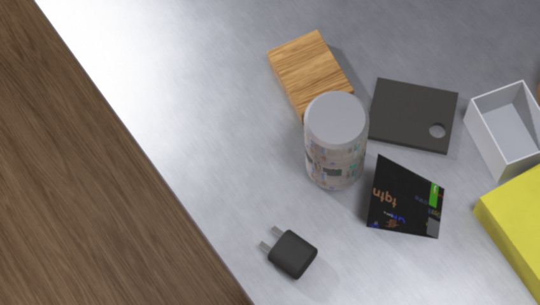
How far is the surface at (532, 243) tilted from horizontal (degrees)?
0
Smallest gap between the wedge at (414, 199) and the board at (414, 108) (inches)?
1.6
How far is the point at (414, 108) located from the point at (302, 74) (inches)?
5.4
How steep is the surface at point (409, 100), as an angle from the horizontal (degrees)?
0
